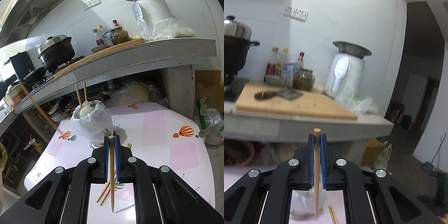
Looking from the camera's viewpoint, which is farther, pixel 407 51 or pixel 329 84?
pixel 407 51

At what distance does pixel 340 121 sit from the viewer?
1.523 ft

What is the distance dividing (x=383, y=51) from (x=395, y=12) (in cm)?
62.4

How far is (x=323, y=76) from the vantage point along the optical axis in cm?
96.8

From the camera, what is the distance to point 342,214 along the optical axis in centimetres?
37.7

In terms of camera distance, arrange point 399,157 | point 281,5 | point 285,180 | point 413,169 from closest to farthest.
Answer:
1. point 285,180
2. point 281,5
3. point 413,169
4. point 399,157

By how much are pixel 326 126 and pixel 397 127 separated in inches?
166.01

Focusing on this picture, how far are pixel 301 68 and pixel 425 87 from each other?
4.888m

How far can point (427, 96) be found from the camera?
3969mm

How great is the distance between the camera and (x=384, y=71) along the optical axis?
1334 millimetres

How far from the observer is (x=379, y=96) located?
143.0 cm

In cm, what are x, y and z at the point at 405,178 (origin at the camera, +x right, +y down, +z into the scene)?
(103.6, 95.7, 148.4)

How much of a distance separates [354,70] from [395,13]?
4.009ft

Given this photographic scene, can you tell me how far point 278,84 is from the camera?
1.962 ft

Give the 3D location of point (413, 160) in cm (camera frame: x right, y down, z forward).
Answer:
(158.4, 94.9, 208.2)

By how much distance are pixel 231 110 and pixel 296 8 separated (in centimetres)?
83.0

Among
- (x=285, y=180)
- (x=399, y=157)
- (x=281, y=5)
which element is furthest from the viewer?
(x=399, y=157)

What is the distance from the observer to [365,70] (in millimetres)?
1176

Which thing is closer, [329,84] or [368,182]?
[368,182]

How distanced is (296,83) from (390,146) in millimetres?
1347

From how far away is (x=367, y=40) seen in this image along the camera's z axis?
1.060 m

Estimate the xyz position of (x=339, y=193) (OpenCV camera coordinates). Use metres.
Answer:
(0.028, 0.359, 0.488)

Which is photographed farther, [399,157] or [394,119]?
[394,119]
